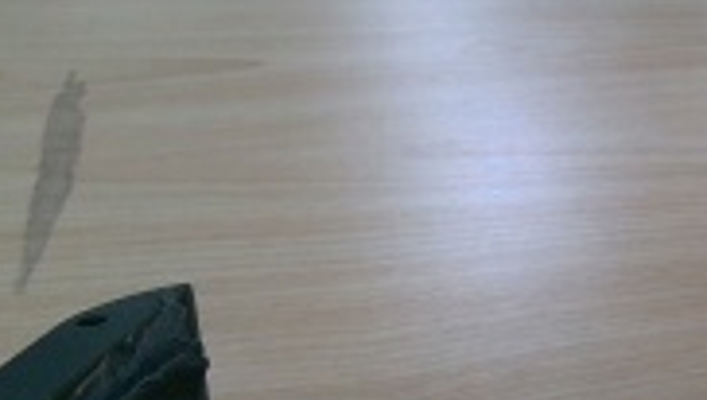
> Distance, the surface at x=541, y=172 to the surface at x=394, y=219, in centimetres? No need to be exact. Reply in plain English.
Measured point to point, the surface at x=541, y=172 and the surface at x=394, y=219 are 5 cm apart.
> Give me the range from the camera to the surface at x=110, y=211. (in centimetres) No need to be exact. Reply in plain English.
The distance between the lens and the surface at x=110, y=211 is 22 cm.
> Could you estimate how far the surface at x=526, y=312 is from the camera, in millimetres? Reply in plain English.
The estimated depth of the surface at x=526, y=312 from the camera is 185 mm.
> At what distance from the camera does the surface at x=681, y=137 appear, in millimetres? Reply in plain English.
The surface at x=681, y=137 sits 241 mm from the camera.
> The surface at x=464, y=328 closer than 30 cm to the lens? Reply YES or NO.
YES
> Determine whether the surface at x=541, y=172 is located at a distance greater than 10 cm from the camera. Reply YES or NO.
YES
